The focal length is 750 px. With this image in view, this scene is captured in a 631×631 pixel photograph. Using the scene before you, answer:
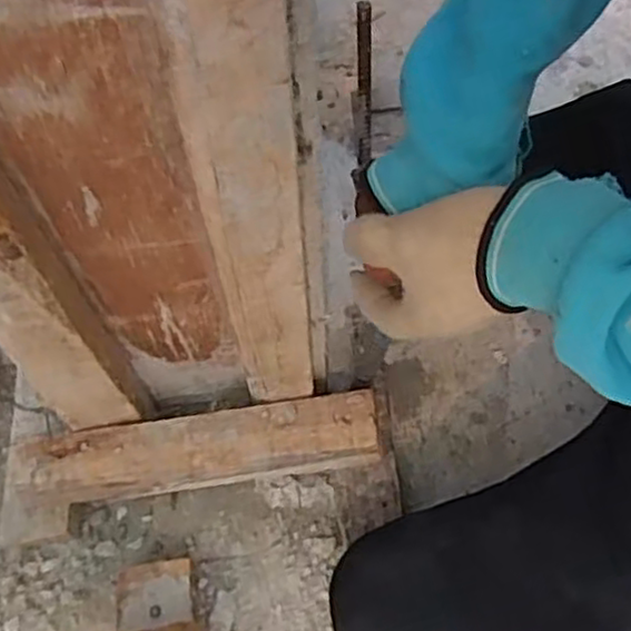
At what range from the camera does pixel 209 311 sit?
582 millimetres

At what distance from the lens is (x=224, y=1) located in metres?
0.28

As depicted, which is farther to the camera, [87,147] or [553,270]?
[87,147]

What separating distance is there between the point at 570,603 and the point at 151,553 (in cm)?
37.4

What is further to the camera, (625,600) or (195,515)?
(195,515)

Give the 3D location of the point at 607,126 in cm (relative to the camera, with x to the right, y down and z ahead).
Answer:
(24.9, -16.1, 60.8)

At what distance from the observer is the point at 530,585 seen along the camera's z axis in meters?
0.48

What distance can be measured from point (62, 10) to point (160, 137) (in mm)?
91

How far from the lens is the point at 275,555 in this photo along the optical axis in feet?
2.24

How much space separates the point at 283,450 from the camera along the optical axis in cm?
62.7

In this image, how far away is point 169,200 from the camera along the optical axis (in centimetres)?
45.2

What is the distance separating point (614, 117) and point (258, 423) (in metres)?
0.40

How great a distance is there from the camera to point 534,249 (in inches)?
13.22

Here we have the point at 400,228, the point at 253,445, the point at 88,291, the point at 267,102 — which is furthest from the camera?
the point at 253,445

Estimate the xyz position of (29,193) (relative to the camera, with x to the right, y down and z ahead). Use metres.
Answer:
(-0.160, -0.070, 0.437)

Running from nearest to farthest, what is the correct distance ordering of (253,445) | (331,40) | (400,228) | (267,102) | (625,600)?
(267,102)
(400,228)
(625,600)
(253,445)
(331,40)

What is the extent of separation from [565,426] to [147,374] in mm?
391

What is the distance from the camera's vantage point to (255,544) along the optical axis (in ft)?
2.26

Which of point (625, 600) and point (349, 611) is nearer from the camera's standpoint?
point (625, 600)

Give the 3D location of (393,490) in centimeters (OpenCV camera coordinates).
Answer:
(7.0, 15.1, 67.1)

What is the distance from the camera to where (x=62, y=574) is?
0.69 m

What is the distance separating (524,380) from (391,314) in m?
0.35

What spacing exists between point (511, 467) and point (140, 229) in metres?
0.42
